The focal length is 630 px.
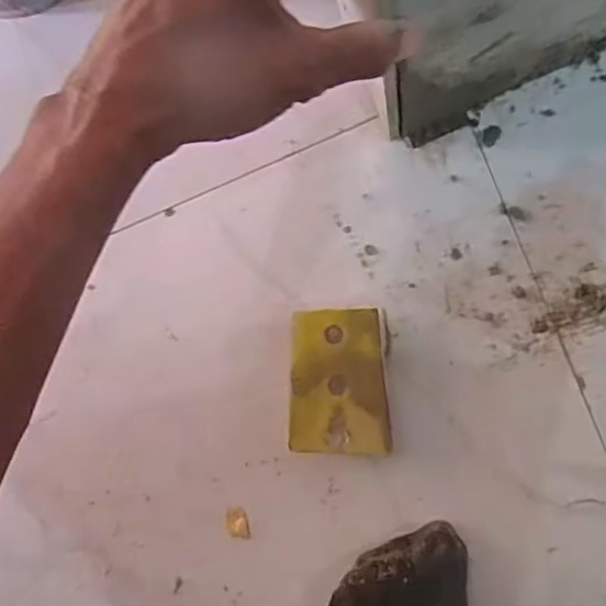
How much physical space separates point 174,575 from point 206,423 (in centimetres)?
12.5

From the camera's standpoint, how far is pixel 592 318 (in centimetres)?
45.7

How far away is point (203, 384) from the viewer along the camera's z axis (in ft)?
1.680

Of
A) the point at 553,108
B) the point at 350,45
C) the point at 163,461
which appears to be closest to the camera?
the point at 350,45

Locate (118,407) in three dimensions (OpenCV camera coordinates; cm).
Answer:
(-15.3, 8.7, 52.3)

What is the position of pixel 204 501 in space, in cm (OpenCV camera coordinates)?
(-7.8, 15.8, 50.2)

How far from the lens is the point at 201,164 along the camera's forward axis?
20.05 inches

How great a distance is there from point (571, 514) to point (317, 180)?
0.311 m

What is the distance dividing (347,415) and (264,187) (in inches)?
7.52

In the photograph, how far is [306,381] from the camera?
45.8 centimetres

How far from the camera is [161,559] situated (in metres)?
0.510

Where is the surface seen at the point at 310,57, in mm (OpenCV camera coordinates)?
(3, -106, 272)

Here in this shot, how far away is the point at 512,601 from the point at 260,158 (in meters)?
0.384

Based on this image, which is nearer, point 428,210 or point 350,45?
point 350,45

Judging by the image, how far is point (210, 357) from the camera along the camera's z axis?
1.680 ft

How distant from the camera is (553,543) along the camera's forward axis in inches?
18.07

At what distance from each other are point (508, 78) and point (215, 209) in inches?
9.44

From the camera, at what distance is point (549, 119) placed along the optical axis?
1.515 feet

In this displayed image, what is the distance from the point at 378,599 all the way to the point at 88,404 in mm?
277

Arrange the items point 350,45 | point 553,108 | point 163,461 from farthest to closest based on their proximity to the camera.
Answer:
point 163,461
point 553,108
point 350,45

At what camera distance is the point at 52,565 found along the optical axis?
1.745 ft

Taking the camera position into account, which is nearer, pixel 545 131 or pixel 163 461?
pixel 545 131

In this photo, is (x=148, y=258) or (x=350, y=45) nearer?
(x=350, y=45)
